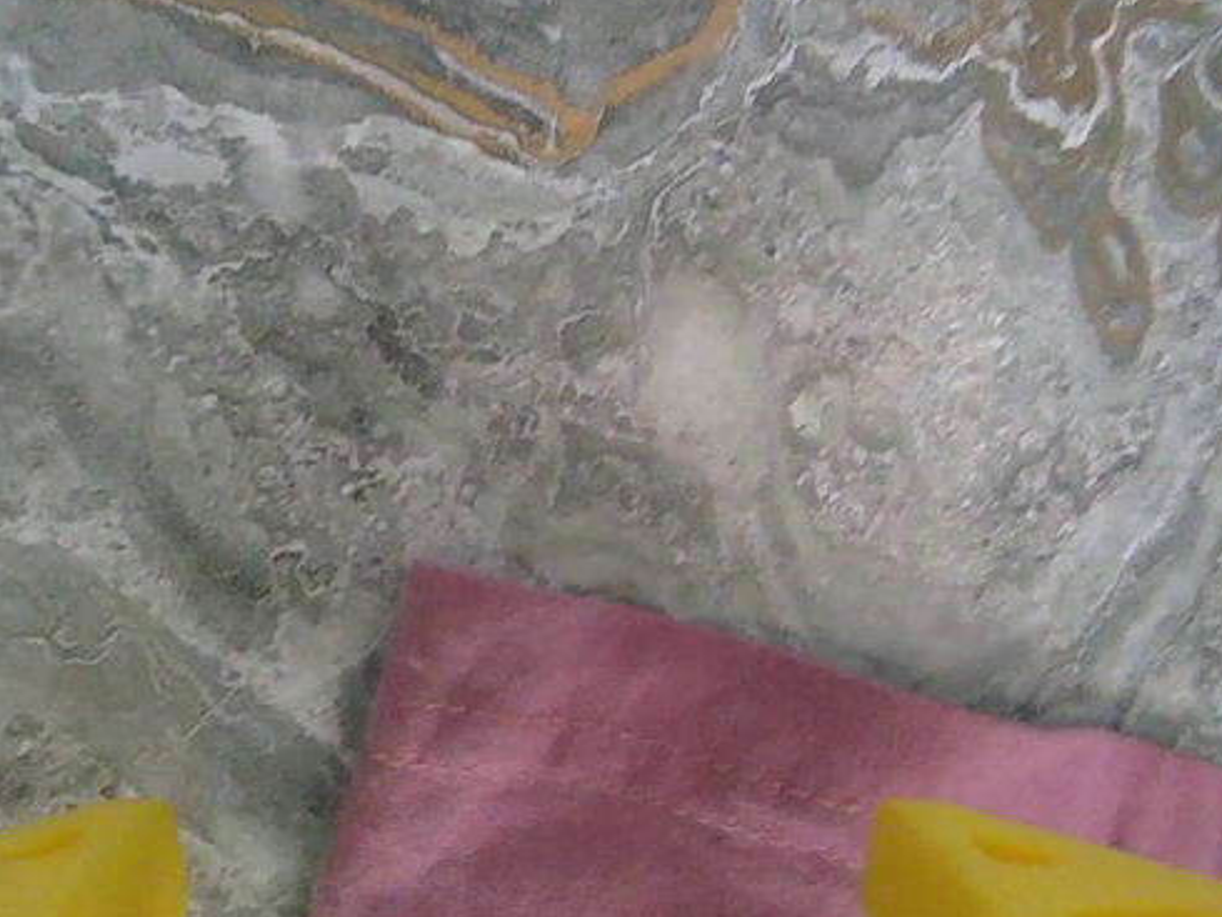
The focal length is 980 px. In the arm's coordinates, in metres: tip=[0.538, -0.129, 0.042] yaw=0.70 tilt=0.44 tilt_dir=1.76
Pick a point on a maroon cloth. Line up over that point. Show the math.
Maroon cloth: pixel (588, 878)
Spot straight below the gripper: (487, 785)
Gap right in the image ≈ 0.012 m
Gap up in the image ≈ -0.013 m
Image right, in the arm's axes = (cos(yaw), sin(yaw)) = (cos(0.70), sin(0.70)) = (0.765, 0.644)
Image up, in the arm's axes = (-sin(yaw), cos(yaw)) = (-0.644, 0.765)
Move = gap right × image right + gap up × image up = 0.012 × (0.765, 0.644) + (-0.013) × (-0.644, 0.765) = (0.018, -0.002) m
New position = tip + move = (0.538, -0.129) + (0.018, -0.002) = (0.556, -0.131) m
Distance to move = √(0.018² + (-0.002)²) = 0.018 m
Lined up before the move (within 0.02 m)? 0.018 < 0.02, so yes
